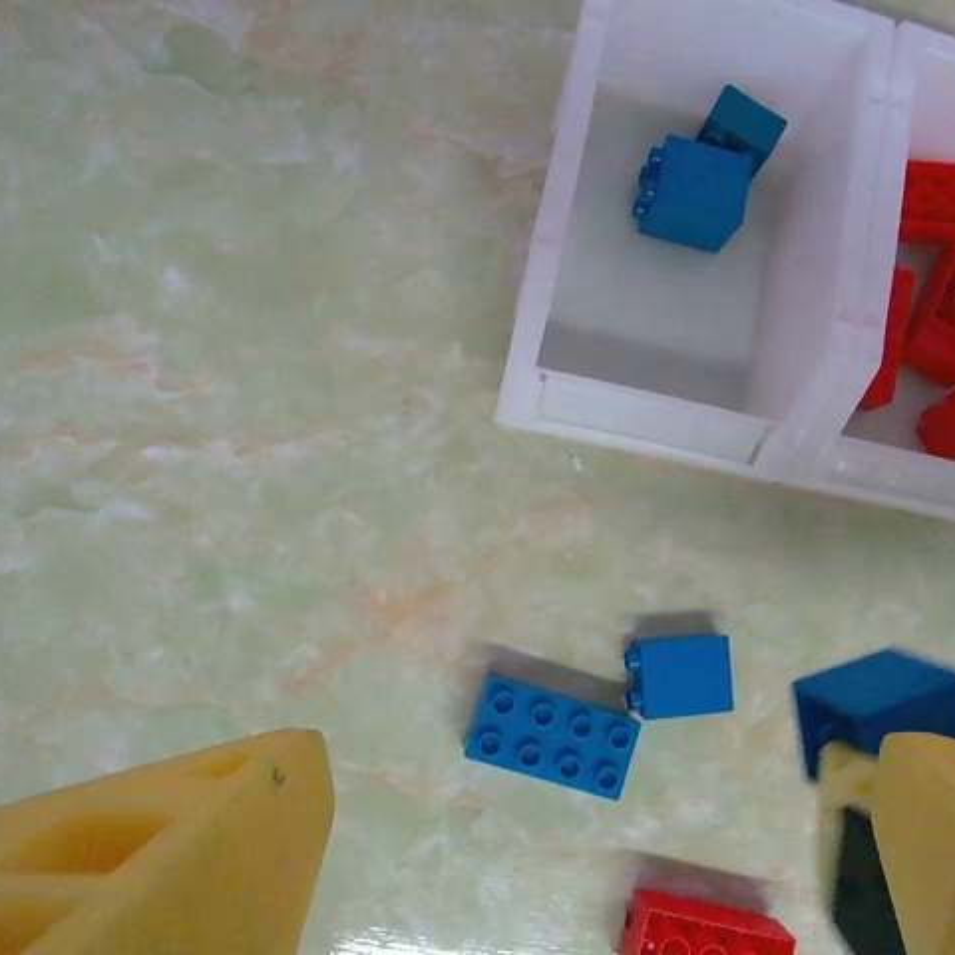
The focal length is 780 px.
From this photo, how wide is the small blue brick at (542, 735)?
3.2 cm
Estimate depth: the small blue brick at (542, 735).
30.5 cm
